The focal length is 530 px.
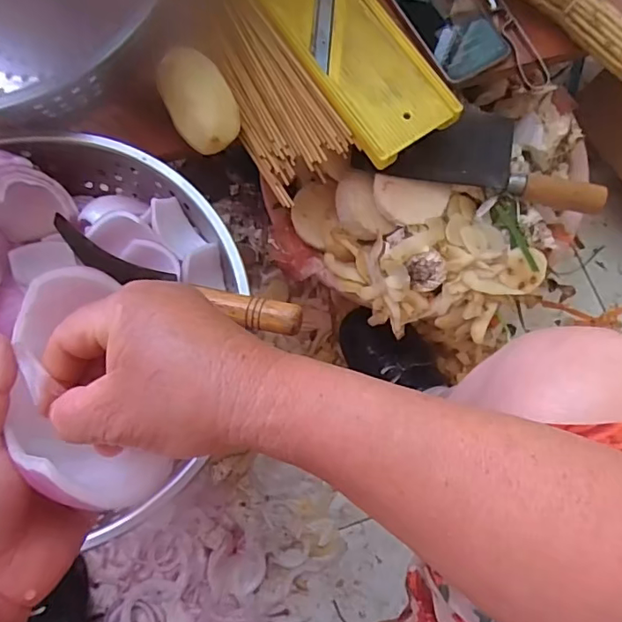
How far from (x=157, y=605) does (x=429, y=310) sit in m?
0.505

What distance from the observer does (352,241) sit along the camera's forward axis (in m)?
0.606

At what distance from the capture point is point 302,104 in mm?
537

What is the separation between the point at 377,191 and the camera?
57.1cm

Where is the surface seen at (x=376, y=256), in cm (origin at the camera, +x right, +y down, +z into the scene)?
(7.2, -5.9, 58.4)

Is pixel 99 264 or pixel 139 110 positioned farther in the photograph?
pixel 139 110

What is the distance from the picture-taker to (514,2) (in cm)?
55.1

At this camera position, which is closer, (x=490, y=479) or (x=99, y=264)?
(x=490, y=479)

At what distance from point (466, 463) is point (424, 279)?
1.274ft

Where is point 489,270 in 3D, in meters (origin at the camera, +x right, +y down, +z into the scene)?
(0.196, -0.044, 0.586)

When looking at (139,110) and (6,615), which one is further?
(139,110)

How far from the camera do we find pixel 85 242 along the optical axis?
0.443 m

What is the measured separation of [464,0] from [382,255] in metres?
0.279

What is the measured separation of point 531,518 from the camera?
0.652 ft

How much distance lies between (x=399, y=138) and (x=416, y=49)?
0.103m

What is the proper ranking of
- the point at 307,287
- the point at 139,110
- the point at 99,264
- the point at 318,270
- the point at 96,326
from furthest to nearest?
the point at 307,287 → the point at 318,270 → the point at 139,110 → the point at 99,264 → the point at 96,326

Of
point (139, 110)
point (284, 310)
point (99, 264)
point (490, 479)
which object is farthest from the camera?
point (139, 110)

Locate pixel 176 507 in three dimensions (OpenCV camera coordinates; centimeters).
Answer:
(-17.6, 25.7, 69.8)

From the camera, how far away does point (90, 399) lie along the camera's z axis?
228 mm

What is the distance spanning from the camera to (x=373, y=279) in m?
0.582

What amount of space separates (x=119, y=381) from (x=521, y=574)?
0.175m

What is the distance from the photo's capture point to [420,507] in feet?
0.695

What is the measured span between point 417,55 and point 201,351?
44.4 cm
